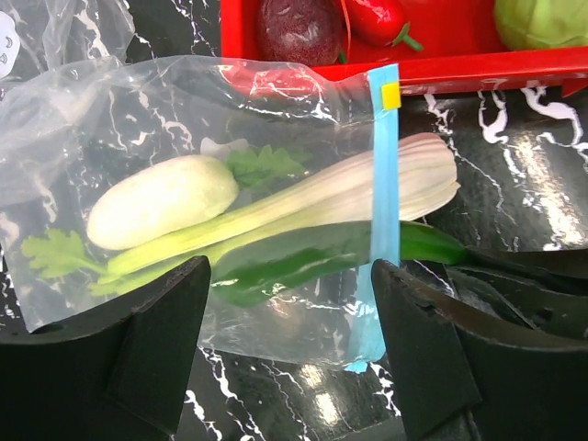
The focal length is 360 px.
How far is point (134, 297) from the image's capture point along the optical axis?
0.326 ft

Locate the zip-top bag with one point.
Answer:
(175, 110)

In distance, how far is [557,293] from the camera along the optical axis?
13.4 cm

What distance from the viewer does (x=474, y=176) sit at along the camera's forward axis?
0.277 m

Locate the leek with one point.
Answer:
[303, 197]

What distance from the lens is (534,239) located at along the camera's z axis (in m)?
0.272

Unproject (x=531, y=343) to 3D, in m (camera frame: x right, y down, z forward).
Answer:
(0.041, 0.021, 0.061)

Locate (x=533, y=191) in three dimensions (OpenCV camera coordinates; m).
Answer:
(0.182, -0.025, 0.271)

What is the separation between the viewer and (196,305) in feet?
0.423

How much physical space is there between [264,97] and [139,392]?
0.618 feet

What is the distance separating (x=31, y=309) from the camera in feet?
1.049

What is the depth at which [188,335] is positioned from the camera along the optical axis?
0.122m

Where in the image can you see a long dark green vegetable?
(294, 262)

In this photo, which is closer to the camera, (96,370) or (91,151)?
(96,370)

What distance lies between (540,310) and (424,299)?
0.072m

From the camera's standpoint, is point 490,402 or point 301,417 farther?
point 301,417

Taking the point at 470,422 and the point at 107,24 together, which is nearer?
the point at 470,422

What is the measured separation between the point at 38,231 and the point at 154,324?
11.32 inches

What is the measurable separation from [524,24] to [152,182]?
0.260 metres

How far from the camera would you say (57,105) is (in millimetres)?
292
